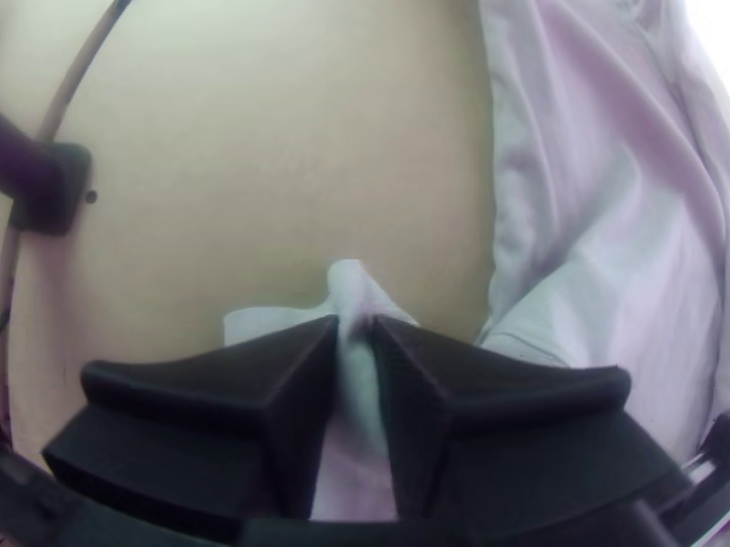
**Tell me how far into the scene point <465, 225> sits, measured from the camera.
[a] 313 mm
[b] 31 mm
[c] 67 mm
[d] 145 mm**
d

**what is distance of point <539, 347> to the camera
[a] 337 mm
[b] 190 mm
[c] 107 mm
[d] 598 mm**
c

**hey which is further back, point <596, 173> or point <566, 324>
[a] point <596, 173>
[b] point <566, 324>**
a

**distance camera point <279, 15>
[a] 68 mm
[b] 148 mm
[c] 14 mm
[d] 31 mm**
b

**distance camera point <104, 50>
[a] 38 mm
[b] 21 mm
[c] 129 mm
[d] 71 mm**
c

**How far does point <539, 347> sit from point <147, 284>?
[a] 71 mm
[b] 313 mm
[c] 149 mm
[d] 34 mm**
c

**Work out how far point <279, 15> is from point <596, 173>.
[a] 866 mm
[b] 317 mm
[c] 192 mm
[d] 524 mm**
c

